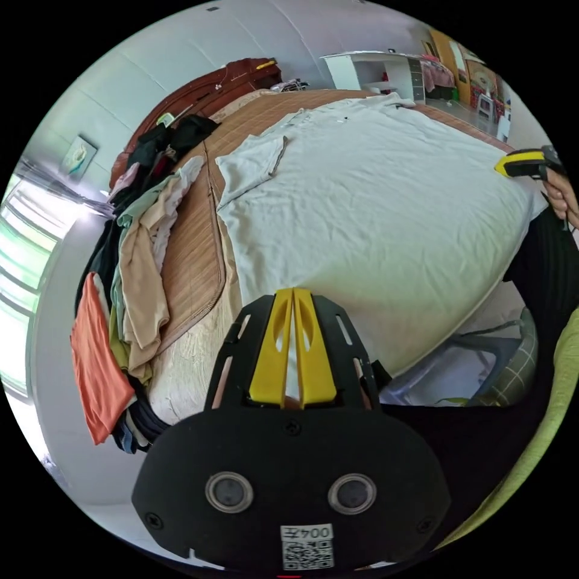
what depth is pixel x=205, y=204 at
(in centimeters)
44.7

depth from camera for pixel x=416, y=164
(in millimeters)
215

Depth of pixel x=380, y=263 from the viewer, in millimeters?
185

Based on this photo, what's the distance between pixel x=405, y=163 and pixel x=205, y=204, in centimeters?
53.9

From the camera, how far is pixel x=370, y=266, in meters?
0.189

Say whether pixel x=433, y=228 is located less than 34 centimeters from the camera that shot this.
Yes.

